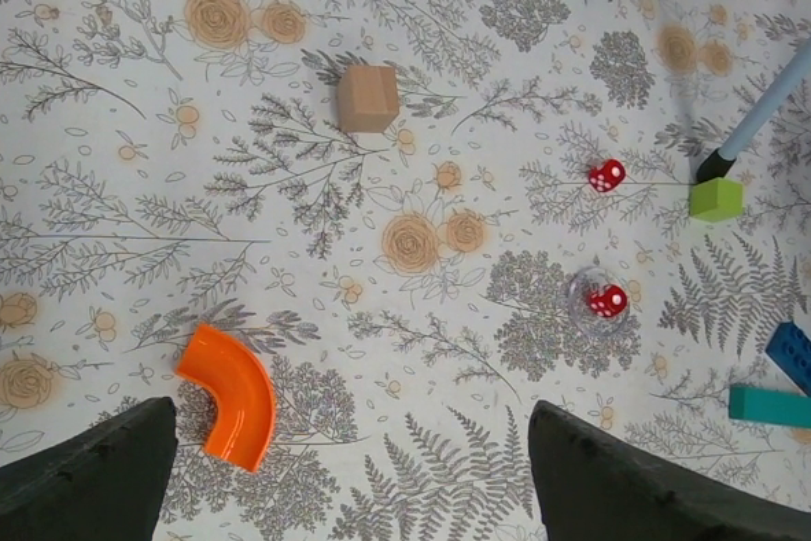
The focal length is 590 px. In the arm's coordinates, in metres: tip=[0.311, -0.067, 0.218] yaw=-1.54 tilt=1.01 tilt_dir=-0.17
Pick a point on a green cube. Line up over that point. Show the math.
Green cube: pixel (718, 195)
Spot straight below the gripper: (247, 405)
Gap right in the image ~ 0.341 m
Gap up in the image ~ 0.154 m
Image right, in the arm's axes = (cos(yaw), sin(yaw)) = (cos(-1.54), sin(-1.54)) = (0.031, -1.000)
Image up, in the arm's axes = (-sin(yaw), cos(yaw)) = (1.000, 0.031)
Move = gap right * image right + gap up * image up = 0.341 * (0.031, -1.000) + 0.154 * (1.000, 0.031) = (0.165, -0.336) m
Goal = tip + move = (0.311, -0.067) + (0.165, -0.336) = (0.476, -0.403) m
Distance to move = sqrt(0.165**2 + (-0.336)**2) = 0.374 m
Lined up before the move (within 0.02 m)? 0.374 >= 0.02, so no
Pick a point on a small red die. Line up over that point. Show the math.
Small red die: pixel (605, 301)
Spot straight below the gripper: (247, 405)
Gap right in the image ~ 0.240 m
Gap up in the image ~ 0.070 m
Image right, in the arm's axes = (cos(yaw), sin(yaw)) = (cos(-1.54), sin(-1.54)) = (0.031, -1.000)
Image up, in the arm's axes = (-sin(yaw), cos(yaw)) = (1.000, 0.031)
Move = gap right * image right + gap up * image up = 0.240 * (0.031, -1.000) + 0.070 * (1.000, 0.031) = (0.077, -0.238) m
Goal = tip + move = (0.311, -0.067) + (0.077, -0.238) = (0.388, -0.305) m
Distance to move = sqrt(0.077**2 + (-0.238)**2) = 0.250 m
Lined up before the move (within 0.02 m)? 0.250 >= 0.02, so no
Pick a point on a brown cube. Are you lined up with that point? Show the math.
Brown cube: pixel (367, 89)
Spot straight below the gripper: (247, 405)
Gap right in the image ~ 0.064 m
Gap up in the image ~ 0.187 m
Image right, in the arm's axes = (cos(yaw), sin(yaw)) = (cos(-1.54), sin(-1.54)) = (0.031, -1.000)
Image up, in the arm's axes = (-sin(yaw), cos(yaw)) = (1.000, 0.031)
Move = gap right * image right + gap up * image up = 0.064 * (0.031, -1.000) + 0.187 * (1.000, 0.031) = (0.189, -0.058) m
Goal = tip + move = (0.311, -0.067) + (0.189, -0.058) = (0.500, -0.125) m
Distance to move = sqrt(0.189**2 + (-0.058)**2) = 0.198 m
Lined up (within 0.02 m)? 0.198 >= 0.02, so no
